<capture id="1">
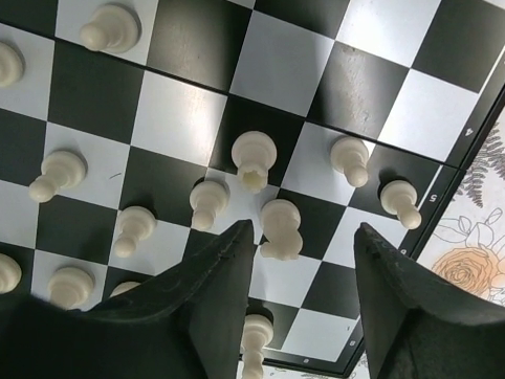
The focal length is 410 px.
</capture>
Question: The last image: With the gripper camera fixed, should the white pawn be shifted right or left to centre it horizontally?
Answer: Right

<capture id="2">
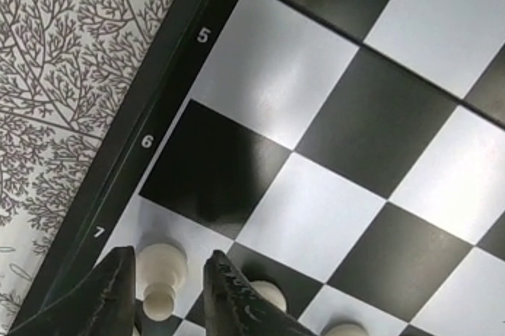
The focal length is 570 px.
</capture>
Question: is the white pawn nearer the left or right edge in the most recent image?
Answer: Left

